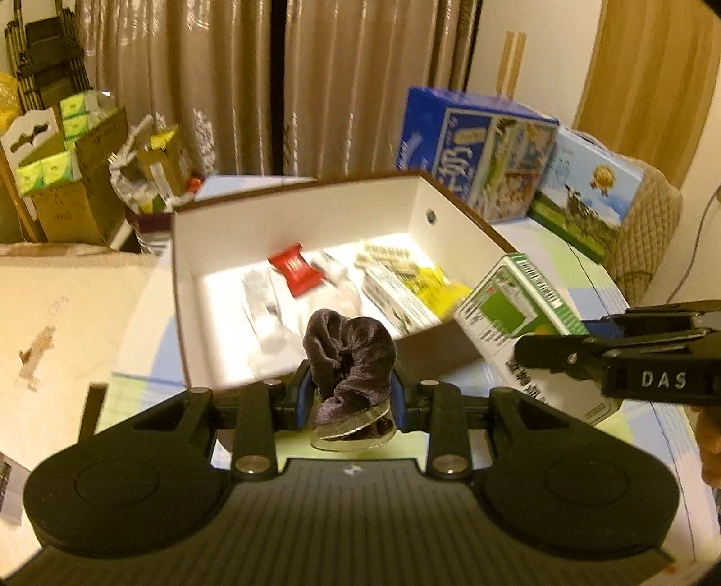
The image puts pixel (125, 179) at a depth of 84.9cm.
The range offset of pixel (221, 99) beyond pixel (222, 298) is 88.5cm.
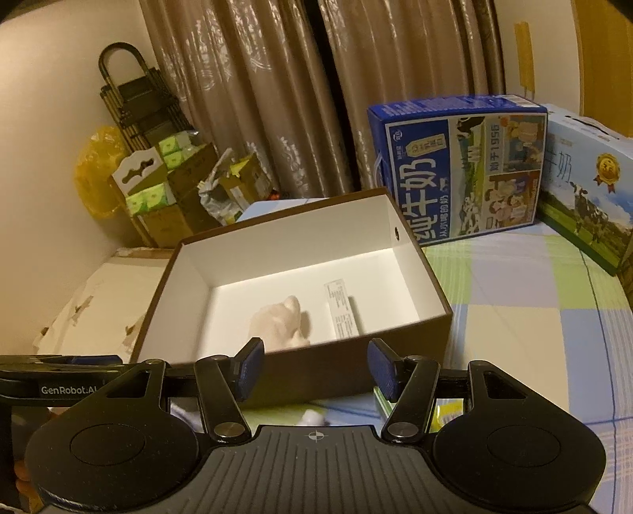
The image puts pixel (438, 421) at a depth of 25.9cm.
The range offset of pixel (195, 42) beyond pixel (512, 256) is 81.4cm.
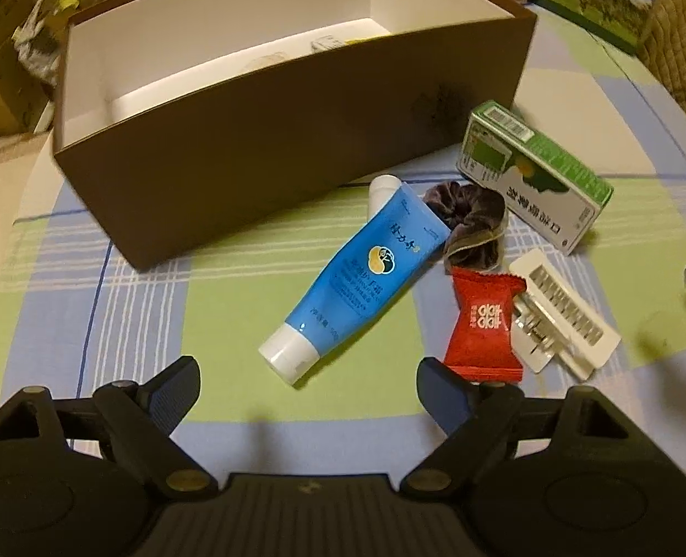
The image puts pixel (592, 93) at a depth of 38.4cm.
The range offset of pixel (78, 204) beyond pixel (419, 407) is 7.8cm.
